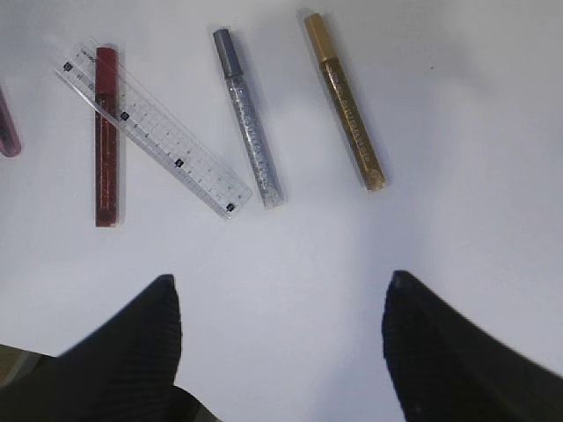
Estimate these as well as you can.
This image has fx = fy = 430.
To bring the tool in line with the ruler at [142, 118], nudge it left.
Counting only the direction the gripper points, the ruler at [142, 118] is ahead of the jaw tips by 21.5 centimeters.
